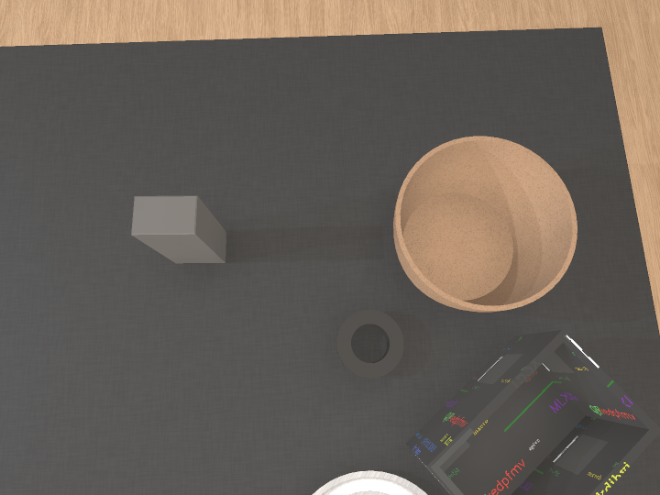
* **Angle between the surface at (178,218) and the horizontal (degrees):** 0
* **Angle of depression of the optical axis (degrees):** 77
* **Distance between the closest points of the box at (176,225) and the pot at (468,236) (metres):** 0.14
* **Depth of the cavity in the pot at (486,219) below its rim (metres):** 0.08
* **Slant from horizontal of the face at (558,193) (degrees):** 86
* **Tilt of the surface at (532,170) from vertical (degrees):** 4
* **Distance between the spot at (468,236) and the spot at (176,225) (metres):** 0.25
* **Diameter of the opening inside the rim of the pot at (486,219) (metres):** 0.13
